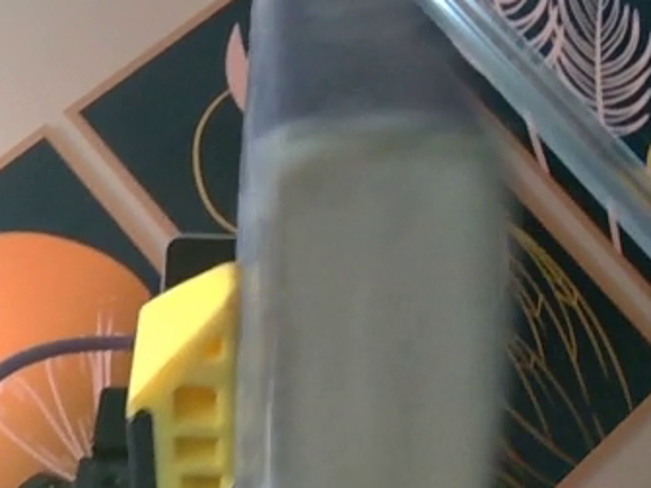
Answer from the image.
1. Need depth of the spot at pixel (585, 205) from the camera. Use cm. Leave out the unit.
88
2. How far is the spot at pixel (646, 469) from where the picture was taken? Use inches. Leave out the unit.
32
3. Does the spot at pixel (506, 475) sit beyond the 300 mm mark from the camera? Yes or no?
Yes
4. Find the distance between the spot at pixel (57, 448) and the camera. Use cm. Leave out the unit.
69
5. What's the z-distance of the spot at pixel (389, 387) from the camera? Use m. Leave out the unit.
0.06
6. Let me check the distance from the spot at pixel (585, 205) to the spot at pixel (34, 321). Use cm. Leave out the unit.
60
